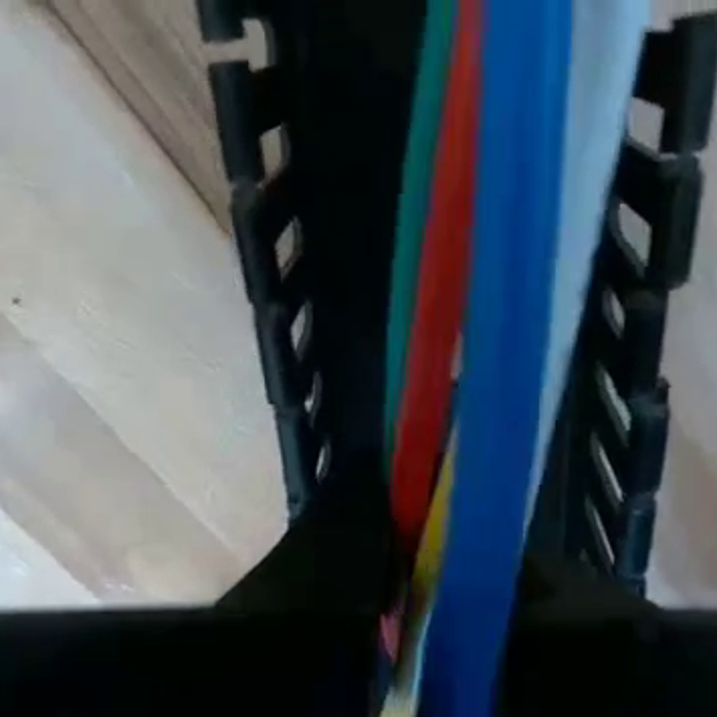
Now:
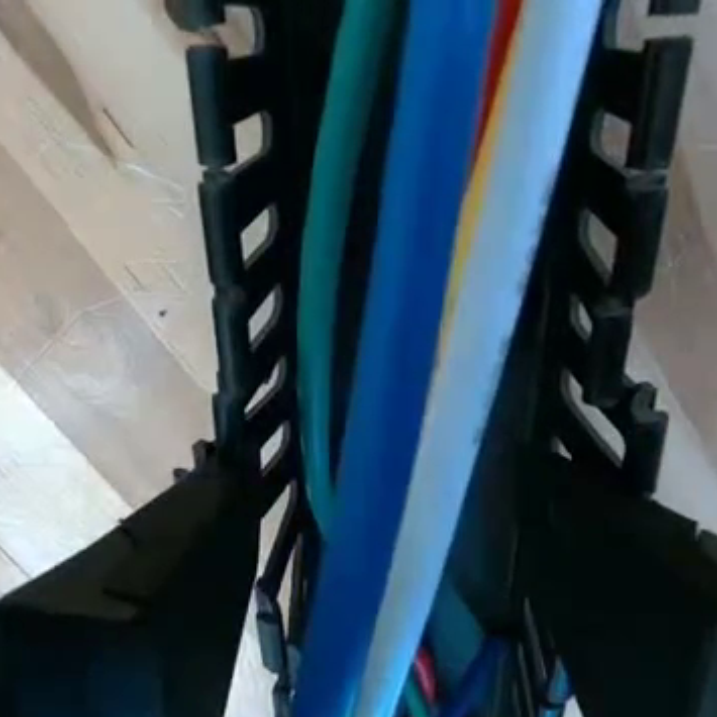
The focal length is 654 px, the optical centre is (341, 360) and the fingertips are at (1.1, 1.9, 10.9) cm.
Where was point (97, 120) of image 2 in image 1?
out of view
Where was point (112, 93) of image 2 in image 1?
out of view
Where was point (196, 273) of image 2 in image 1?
[60, 257]
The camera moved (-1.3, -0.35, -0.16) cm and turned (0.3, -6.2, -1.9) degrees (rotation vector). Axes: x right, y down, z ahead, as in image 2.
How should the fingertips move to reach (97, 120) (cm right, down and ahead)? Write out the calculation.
Same point in image 1: out of view, so can't triangulate
Depth by eye: about 12.7 cm
Right of the camera = (x - centre x) * depth / focal length = (97 - 341) * 12.7 / 654 = -4.7 cm
Down from the camera = (y - centre y) * depth / focal length = (120 - 360) * 12.7 / 654 = -4.7 cm
Offset = (right, down, depth) - fingertips = (-4.7, -4.7, 12.7) - (1.1, 1.9, 10.9) = (-5.8, -6.6, 1.8) cm
If I closed now, would that point be between the fingertips? no
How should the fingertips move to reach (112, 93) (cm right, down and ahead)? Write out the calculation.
Same point in image 1: out of view, so can't triangulate
Depth by eye: about 12.4 cm
Right of the camera = (x - centre x) * depth / focal length = (112 - 341) * 12.4 / 654 = -4.3 cm
Down from the camera = (y - centre y) * depth / focal length = (93 - 360) * 12.4 / 654 = -5.1 cm
Offset = (right, down, depth) - fingertips = (-4.3, -5.1, 12.4) - (1.1, 1.9, 10.9) = (-5.4, -7.0, 1.5) cm
If I closed now, would that point be between the fingertips? no
